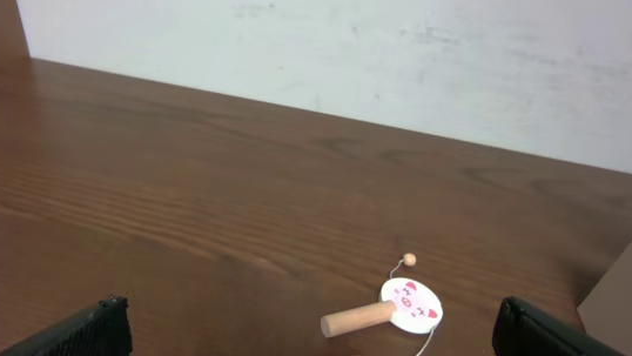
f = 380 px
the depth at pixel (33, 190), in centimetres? 35.6 cm
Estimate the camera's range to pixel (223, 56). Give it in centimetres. 59.1 cm
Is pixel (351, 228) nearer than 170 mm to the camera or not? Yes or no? No
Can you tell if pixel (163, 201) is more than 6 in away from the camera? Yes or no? Yes
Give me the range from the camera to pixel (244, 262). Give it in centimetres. 32.3 cm
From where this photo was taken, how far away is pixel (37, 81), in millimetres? 560 mm
